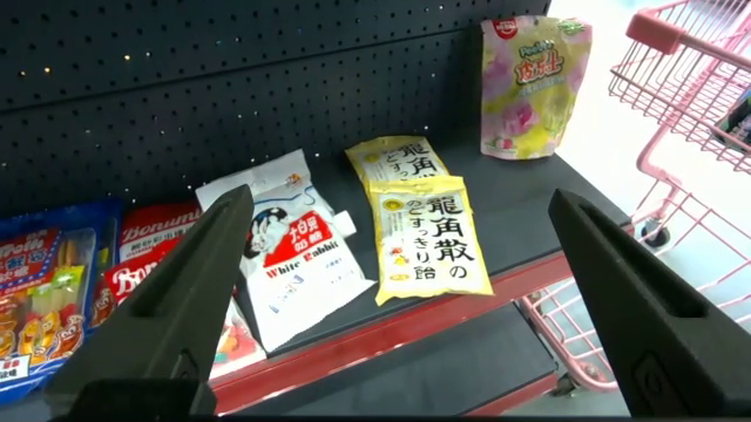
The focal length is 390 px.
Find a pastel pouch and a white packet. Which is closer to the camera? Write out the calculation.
Pastel pouch: at (534, 87), depth: about 56.1 cm
White packet: at (288, 253), depth: about 43.9 cm
Comparison: 43.9 < 56.1
Closer to the camera: white packet
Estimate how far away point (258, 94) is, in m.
0.502
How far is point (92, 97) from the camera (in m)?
0.432
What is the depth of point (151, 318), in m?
0.078
